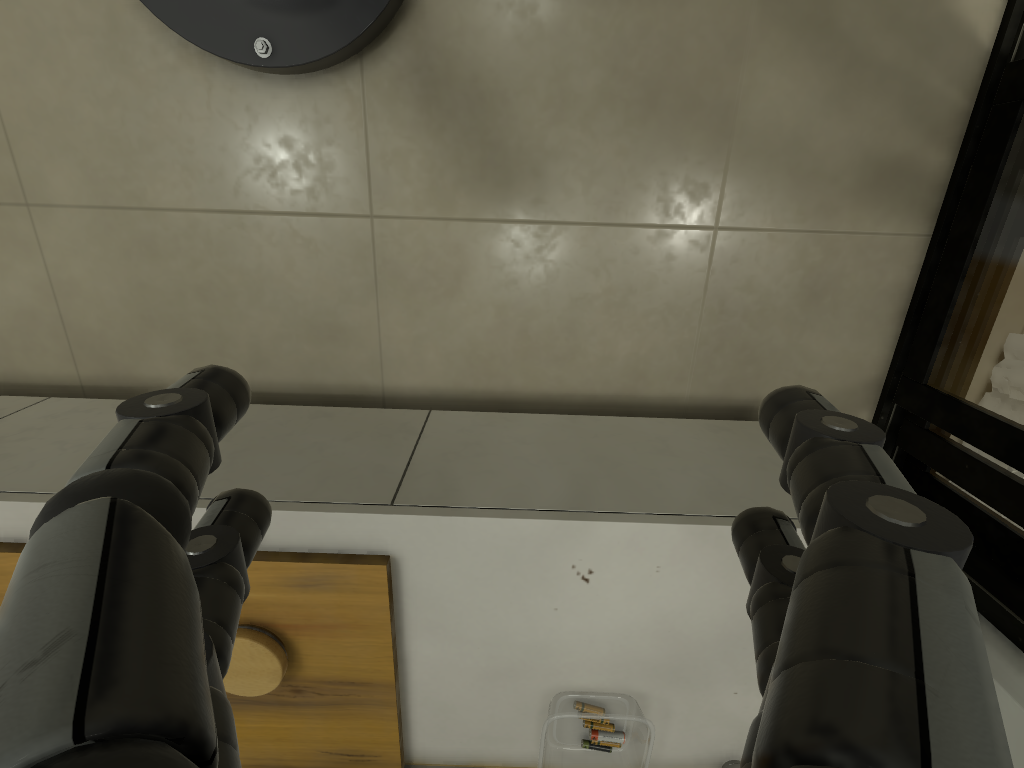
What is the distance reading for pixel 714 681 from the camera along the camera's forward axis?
658 mm

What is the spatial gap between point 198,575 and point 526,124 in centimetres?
83.8

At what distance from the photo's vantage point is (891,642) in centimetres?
4.9

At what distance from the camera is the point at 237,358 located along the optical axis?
0.947 meters

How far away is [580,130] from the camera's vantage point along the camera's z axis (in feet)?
2.624

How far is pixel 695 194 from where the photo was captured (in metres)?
0.832

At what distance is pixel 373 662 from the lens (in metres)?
0.628

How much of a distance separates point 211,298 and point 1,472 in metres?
0.402

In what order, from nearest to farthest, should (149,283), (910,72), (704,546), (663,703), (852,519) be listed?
(852,519), (704,546), (663,703), (910,72), (149,283)

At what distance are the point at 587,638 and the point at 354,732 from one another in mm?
352

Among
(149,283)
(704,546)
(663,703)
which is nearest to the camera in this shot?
(704,546)

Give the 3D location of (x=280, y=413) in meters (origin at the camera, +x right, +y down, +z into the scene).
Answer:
(-0.386, 0.049, 0.817)

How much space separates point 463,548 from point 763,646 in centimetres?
51.7

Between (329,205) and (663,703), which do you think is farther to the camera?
(329,205)

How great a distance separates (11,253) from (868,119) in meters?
1.491

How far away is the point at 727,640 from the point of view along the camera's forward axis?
0.632 meters

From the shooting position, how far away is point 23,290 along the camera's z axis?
905 mm

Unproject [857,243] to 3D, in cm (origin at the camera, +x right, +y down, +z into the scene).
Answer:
(60.5, -24.6, 85.7)

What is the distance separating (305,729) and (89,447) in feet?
1.632

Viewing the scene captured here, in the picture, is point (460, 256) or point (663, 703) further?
point (460, 256)

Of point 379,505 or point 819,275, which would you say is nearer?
point 379,505

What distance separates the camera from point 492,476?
65.4 centimetres

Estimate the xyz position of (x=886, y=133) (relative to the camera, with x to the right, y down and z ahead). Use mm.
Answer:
(609, -407, 796)
